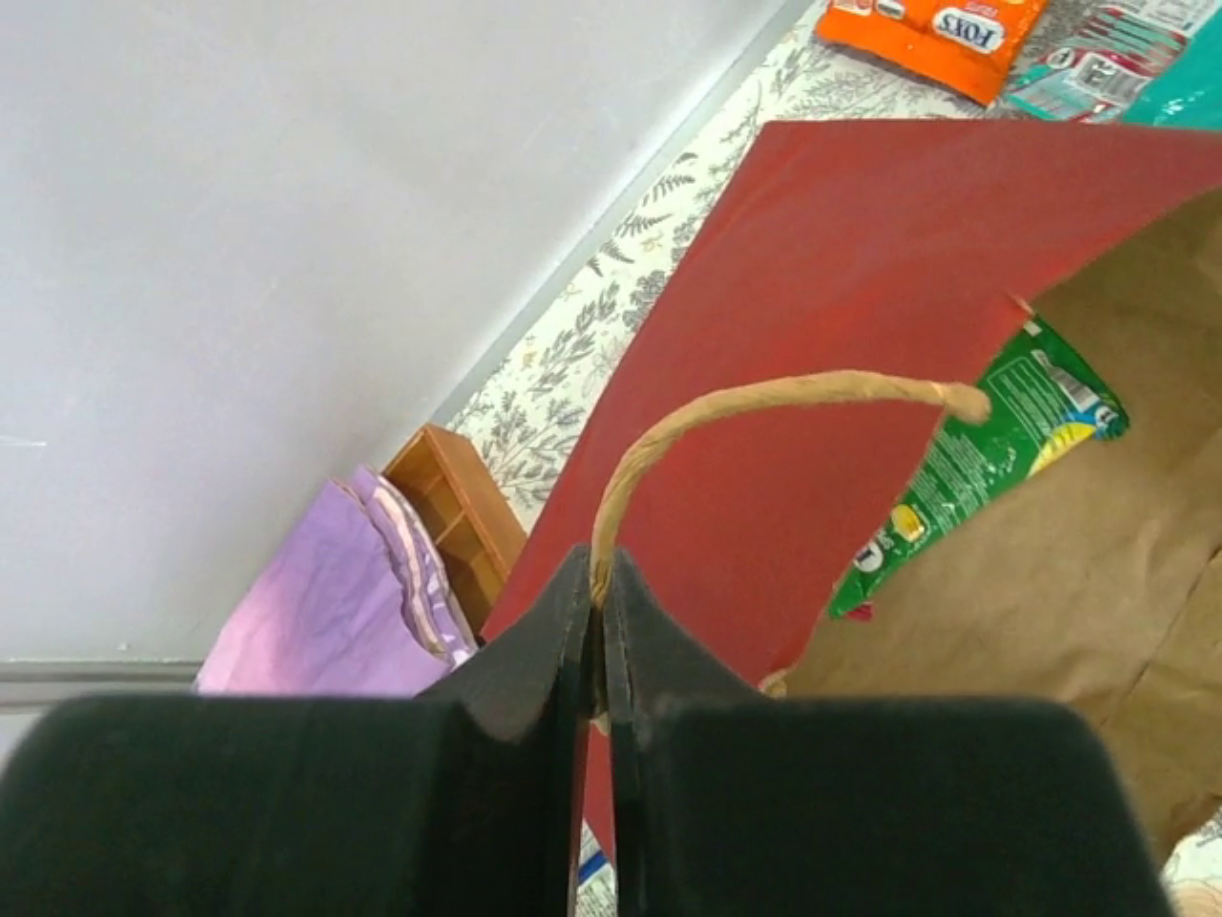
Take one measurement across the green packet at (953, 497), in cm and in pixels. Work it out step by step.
True size ≈ 16.7 cm
Edge pixels: (836, 615), (1086, 365)
Size in pixels = √((1086 − 836)² + (615 − 365)²) = 354 px
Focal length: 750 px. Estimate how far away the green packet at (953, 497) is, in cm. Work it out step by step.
Distance from the camera = focal length × true size / size in pixels = 750 × 16.7 / 354 = 35.4 cm
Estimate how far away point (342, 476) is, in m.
0.64
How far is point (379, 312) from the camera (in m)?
0.55
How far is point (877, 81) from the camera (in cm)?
47.7
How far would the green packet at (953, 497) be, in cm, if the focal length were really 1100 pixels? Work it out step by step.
Distance from the camera = focal length × true size / size in pixels = 1100 × 16.7 / 354 = 51.9 cm
